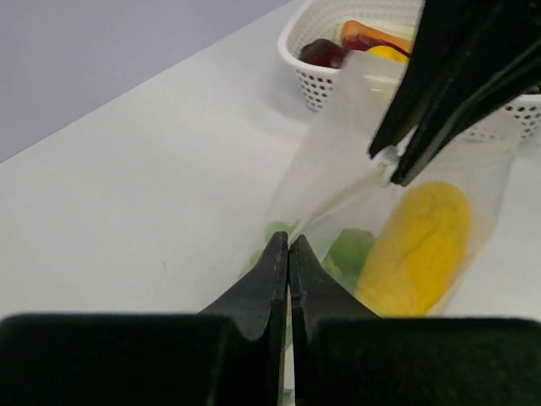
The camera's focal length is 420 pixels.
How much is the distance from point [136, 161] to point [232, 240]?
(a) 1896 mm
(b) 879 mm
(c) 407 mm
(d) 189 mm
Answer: d
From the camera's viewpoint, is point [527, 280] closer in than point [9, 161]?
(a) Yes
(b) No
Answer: a
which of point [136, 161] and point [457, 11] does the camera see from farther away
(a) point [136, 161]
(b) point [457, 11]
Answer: a
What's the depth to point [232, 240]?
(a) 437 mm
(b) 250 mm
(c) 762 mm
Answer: a
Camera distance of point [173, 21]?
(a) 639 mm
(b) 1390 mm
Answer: a
